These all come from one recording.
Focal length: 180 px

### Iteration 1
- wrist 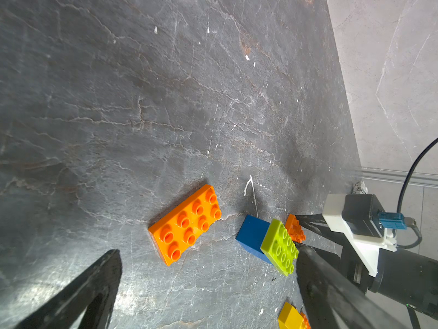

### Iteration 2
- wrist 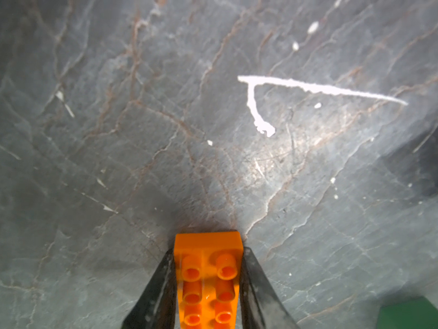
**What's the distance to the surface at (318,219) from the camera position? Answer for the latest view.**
9.4 cm.

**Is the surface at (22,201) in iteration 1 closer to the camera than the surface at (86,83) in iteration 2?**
Nope.

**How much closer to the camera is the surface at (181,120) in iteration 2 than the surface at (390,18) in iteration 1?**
30.9 cm.

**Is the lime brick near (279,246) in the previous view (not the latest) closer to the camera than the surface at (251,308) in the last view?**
Nope.

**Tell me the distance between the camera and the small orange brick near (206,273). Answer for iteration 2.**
8.7 cm.

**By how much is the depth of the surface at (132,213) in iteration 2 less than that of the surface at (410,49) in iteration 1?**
32.9 cm.

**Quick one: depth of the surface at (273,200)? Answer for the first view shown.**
27.4 cm.

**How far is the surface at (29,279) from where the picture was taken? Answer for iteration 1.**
9.2 cm.

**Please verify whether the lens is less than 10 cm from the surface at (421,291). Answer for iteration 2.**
Nope.

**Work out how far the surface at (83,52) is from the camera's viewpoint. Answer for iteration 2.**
5.3 cm.

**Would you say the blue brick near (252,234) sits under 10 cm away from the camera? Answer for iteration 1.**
Nope.

